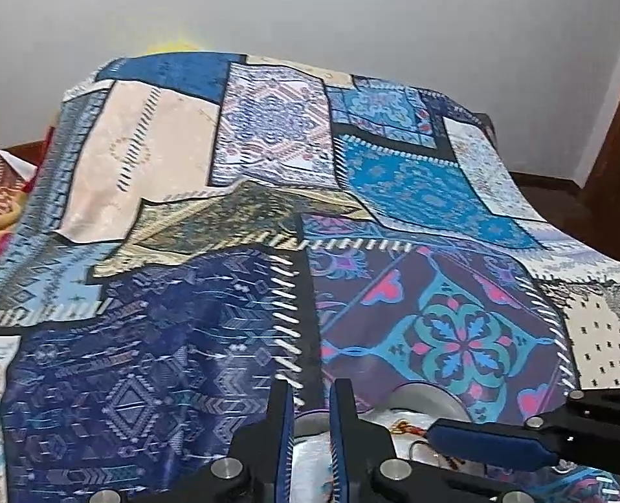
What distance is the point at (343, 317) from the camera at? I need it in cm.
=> Its depth is about 23.5 cm.
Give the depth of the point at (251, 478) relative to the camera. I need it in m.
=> Roughly 0.072 m.
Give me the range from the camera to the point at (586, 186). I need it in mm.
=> Around 1814 mm.
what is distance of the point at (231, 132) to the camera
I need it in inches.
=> Depth: 21.5 in.
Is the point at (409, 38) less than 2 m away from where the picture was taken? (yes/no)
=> Yes.
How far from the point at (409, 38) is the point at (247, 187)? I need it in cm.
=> Best guess: 122.9 cm.
